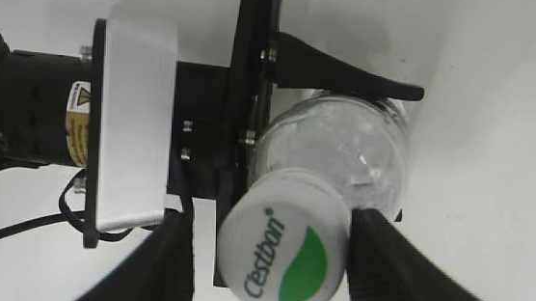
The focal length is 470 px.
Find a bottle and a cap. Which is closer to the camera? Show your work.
Bottle: pixel (330, 158), depth ~ 16.7 cm
Cap: pixel (283, 238), depth ~ 10.9 cm
Comparison: 10.9 < 16.7
Closer: cap
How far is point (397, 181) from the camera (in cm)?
17.8
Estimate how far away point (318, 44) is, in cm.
28.2
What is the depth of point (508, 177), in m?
0.261
